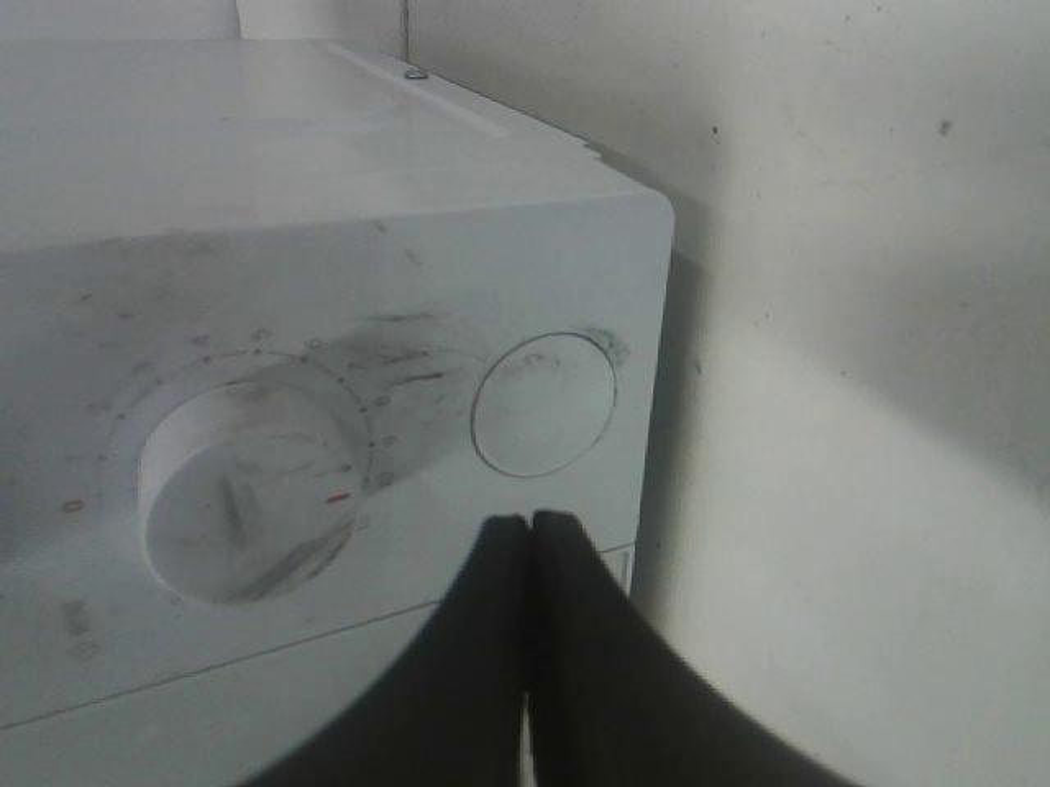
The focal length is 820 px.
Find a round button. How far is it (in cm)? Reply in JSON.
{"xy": [545, 402], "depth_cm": 17.8}
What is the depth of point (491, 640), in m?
0.08
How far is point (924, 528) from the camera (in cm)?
14.7
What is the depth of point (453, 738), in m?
0.07
